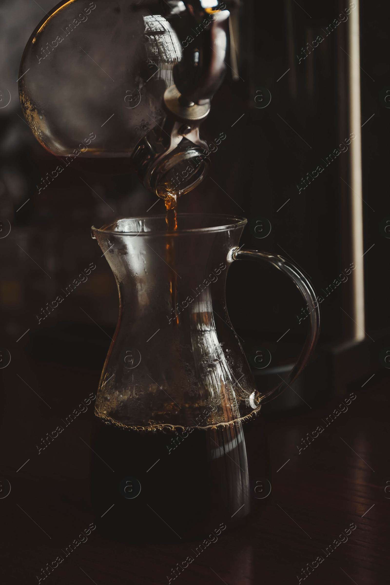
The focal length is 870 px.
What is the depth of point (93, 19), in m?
0.402
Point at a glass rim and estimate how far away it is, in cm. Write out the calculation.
Pixel: (217, 228)
Endpoints: (92, 229), (247, 220)
Apparent size = √((247 − 92)² + (229 − 220)²) = 155 px
Physical size ≈ 7.3 cm
Depth = focal length × physical size / apparent size = 870 × 7.3 / 155 = 41.0 cm
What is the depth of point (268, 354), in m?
0.544
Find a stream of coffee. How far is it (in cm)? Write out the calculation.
Pixel: (169, 247)
Endpoints: (169, 191), (174, 322)
Apparent size = √((174 − 169)² + (322 − 191)²) = 131 px
Physical size ≈ 6.3 cm
Depth = focal length × physical size / apparent size = 870 × 6.3 / 131 = 41.8 cm
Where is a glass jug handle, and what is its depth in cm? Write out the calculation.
Pixel: (308, 299)
Endpoints: (279, 256), (297, 376)
Apparent size = √((297 − 279)² + (376 − 256)²) = 121 px
Physical size ≈ 5.7 cm
Depth = focal length × physical size / apparent size = 870 × 5.7 / 121 = 41.0 cm
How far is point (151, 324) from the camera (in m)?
0.397
